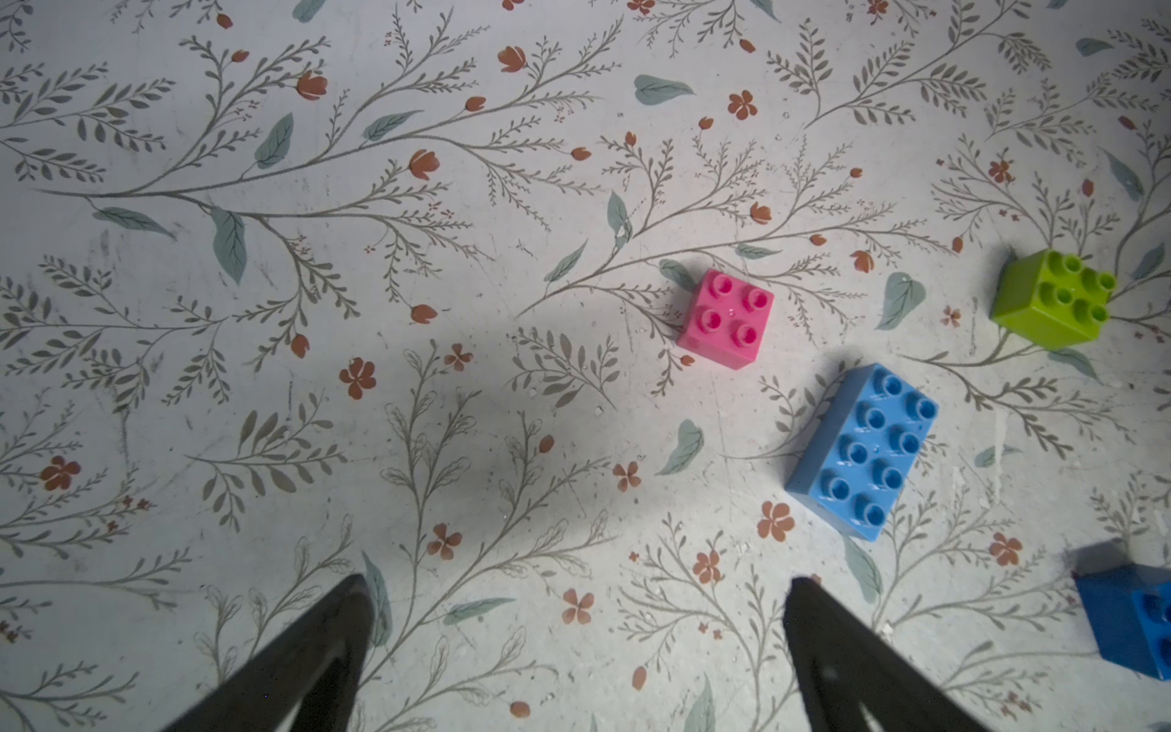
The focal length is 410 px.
<question>Looking from the bottom of the picture upward, is the lego at pixel 1055,296 seen earlier than the long blue plastic brick at pixel 860,455?</question>
<answer>No</answer>
<question>Looking at this photo, which side of the lego at pixel 1055,296 holds the pink brick at pixel 729,308, right or left?</question>
<answer>Left</answer>
<question>If x increases rightward in the image, is the image x of the long blue plastic brick at pixel 860,455 minus the image x of the lego at pixel 1055,296 positive or negative?</question>
<answer>Negative</answer>
